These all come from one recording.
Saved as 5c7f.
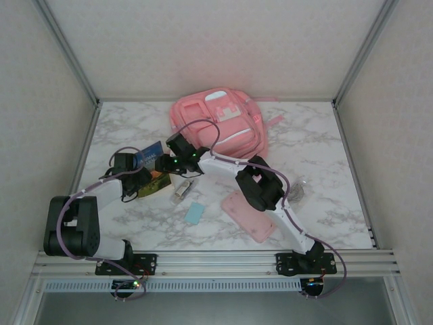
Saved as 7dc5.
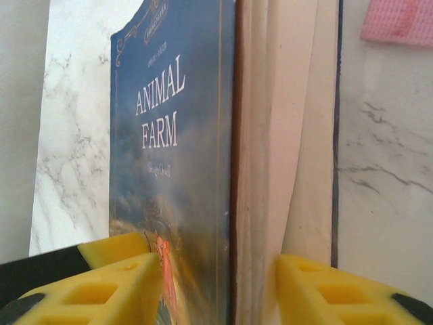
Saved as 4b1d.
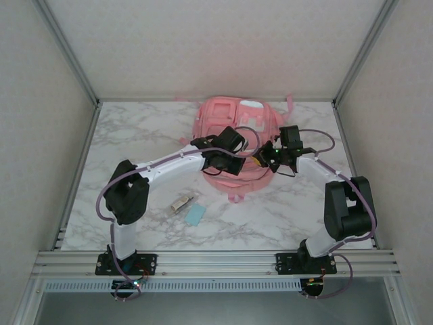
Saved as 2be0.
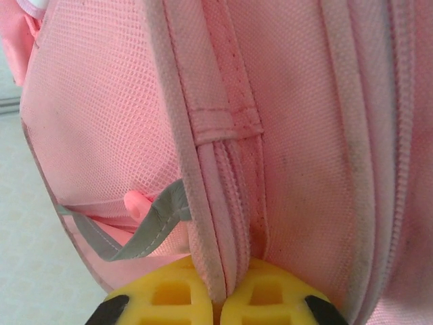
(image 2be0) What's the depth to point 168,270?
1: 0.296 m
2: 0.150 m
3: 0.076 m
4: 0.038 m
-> 3
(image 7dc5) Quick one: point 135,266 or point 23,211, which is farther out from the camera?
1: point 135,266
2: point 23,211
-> 2
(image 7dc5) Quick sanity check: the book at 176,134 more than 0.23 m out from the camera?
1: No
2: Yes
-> 1
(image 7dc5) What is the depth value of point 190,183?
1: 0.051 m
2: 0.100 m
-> 2
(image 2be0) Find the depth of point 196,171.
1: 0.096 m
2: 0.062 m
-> 2
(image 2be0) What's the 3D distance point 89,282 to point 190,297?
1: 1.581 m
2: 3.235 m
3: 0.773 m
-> 3
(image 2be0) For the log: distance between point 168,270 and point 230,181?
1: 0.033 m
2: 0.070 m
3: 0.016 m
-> 1
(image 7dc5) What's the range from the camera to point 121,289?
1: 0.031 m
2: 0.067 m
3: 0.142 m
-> 2
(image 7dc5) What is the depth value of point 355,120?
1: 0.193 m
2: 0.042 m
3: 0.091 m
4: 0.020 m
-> 3
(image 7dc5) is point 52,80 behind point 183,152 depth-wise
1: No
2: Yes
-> 2
